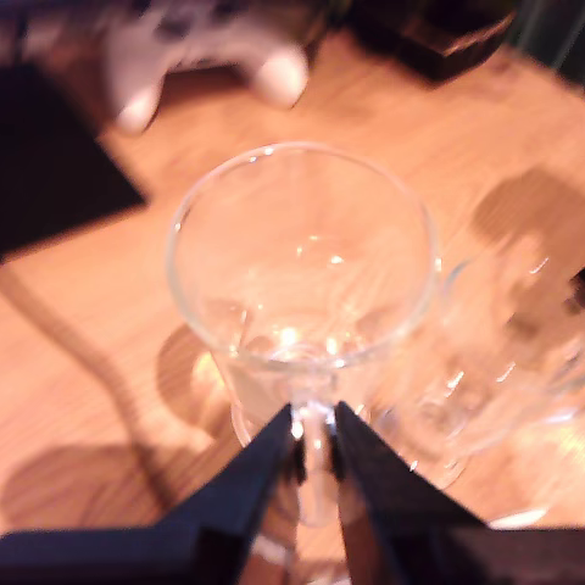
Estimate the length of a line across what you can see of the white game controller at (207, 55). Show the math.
Actual size ≈ 15.3 cm
Edges: (105, 73), (291, 42)
Size in the image = √((291 - 105)² + (73 - 42)²) = 189 px
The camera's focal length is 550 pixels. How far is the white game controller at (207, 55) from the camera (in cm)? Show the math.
Depth = focal length · actual size / size in the image = 550 · 15.3 / 189 = 44.5 cm
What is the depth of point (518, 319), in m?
0.36
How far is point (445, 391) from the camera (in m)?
0.32
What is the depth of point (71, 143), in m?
0.38
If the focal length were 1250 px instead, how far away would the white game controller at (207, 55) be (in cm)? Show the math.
Depth = focal length · actual size / size in the image = 1250 · 15.3 / 189 = 101.2 cm
